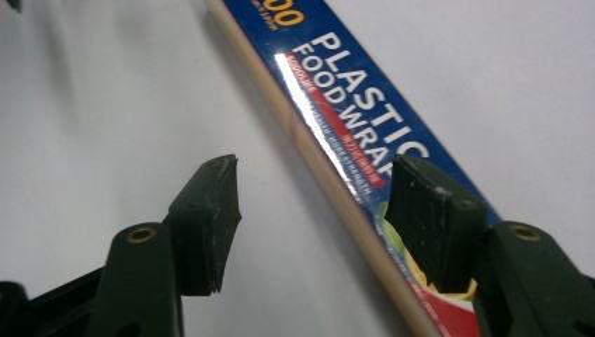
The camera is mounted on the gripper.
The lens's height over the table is 18.1 cm.
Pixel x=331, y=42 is 5.3 cm above the table.
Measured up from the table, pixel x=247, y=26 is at 5.2 cm.
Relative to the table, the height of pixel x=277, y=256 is 0.0 cm.
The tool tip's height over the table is 7.4 cm.
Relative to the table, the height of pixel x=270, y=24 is 5.2 cm.
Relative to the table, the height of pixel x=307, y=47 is 5.3 cm.
